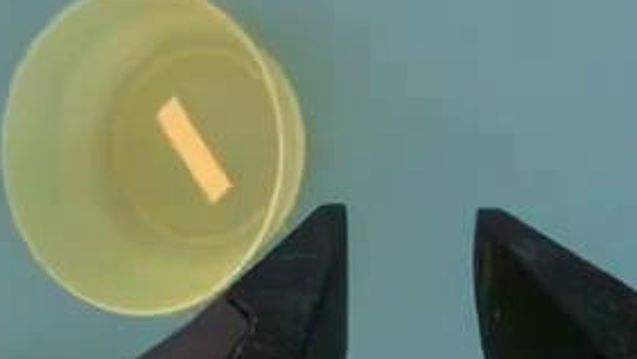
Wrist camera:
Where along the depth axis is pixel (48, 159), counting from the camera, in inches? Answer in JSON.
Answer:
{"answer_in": 11.5}
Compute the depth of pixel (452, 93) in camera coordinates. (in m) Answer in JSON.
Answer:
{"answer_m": 0.268}
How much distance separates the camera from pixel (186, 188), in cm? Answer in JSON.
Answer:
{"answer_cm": 30.3}
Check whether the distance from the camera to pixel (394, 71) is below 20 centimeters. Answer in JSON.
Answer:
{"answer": false}
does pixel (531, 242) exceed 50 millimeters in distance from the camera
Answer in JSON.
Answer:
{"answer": true}
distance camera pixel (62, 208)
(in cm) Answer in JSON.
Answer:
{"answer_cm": 29.0}
